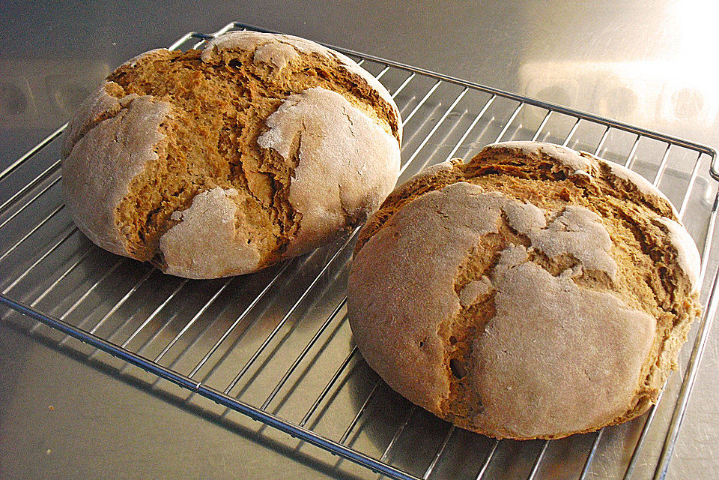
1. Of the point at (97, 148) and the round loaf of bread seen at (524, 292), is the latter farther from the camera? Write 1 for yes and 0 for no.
0
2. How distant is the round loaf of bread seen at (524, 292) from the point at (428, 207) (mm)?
It's about 90 mm.
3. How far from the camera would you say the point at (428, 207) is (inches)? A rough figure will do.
It's 26 in away.
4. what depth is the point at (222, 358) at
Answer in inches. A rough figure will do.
Around 27 in.
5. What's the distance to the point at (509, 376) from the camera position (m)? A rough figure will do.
0.59 m, roughly.
